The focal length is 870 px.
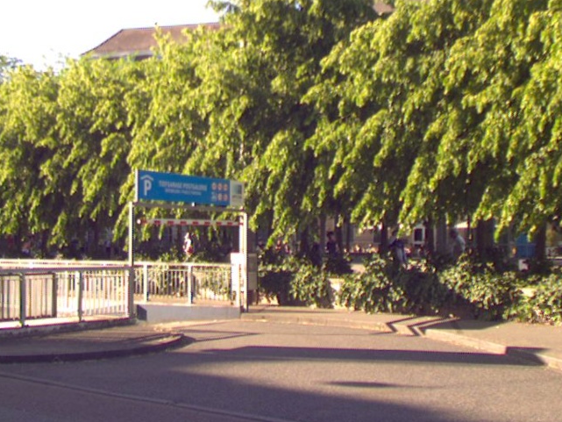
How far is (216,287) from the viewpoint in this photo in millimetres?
23063

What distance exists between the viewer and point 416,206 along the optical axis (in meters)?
17.8

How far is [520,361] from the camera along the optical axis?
39.9 ft

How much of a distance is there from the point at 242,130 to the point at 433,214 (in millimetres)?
4828

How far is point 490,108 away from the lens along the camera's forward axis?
16510 mm

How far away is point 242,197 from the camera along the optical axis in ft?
63.7

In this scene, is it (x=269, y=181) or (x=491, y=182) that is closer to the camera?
(x=491, y=182)

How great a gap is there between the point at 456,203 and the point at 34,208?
15126mm

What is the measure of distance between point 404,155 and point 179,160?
25.1 feet

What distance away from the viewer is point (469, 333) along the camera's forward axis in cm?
1466

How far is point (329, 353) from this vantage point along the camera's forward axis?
12.8m

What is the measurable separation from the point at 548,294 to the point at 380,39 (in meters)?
5.68

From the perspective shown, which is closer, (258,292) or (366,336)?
(366,336)

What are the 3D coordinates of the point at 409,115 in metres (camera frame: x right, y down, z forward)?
(2.35, -1.74, 17.02)

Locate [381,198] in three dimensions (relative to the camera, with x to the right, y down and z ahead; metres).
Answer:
(1.92, -0.23, 17.51)

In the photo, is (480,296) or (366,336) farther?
(480,296)

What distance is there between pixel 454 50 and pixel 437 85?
2.45ft

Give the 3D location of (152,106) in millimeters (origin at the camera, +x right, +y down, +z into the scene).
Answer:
(-3551, -2802, 23941)

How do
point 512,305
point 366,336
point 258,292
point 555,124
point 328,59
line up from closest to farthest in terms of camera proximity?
point 555,124 < point 366,336 < point 512,305 < point 328,59 < point 258,292

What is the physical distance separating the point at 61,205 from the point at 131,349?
16.6m

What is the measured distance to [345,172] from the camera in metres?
19.0

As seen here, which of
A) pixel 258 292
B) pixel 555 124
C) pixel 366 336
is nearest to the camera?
pixel 555 124

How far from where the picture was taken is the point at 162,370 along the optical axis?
1116 cm
